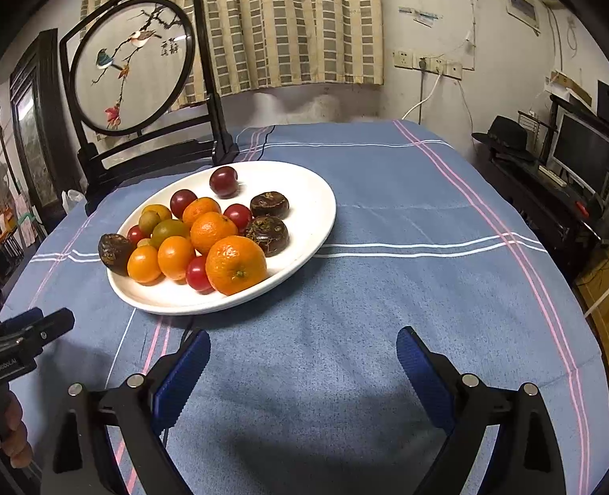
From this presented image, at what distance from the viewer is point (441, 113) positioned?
0.89m

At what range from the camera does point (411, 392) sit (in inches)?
4.90

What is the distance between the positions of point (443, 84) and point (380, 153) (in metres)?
0.86

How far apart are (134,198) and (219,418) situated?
426mm

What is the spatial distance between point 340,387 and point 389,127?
584 millimetres

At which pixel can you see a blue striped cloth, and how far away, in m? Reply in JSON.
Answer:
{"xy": [422, 269], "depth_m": 0.202}

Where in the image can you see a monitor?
(584, 154)

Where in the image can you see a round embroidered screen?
(131,67)

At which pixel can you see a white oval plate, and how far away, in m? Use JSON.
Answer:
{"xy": [302, 182], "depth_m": 0.292}

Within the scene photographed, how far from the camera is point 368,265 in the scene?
212mm

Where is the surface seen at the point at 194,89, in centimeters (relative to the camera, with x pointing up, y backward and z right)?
(63.8, -75.6, -43.5)

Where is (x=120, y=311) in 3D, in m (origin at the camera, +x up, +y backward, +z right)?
(-0.061, -0.188, -0.185)

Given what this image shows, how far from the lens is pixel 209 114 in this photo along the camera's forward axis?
0.36m

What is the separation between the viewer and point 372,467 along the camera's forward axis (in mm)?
91

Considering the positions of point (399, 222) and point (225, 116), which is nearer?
point (399, 222)

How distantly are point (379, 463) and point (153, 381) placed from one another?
125 mm

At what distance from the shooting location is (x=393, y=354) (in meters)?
0.15

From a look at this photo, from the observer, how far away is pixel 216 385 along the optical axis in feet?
0.45

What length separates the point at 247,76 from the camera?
0.80 m

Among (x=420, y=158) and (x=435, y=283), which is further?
(x=420, y=158)

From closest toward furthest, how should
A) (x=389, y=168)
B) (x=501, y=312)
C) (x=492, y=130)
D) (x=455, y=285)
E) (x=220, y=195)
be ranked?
(x=501, y=312), (x=455, y=285), (x=220, y=195), (x=389, y=168), (x=492, y=130)
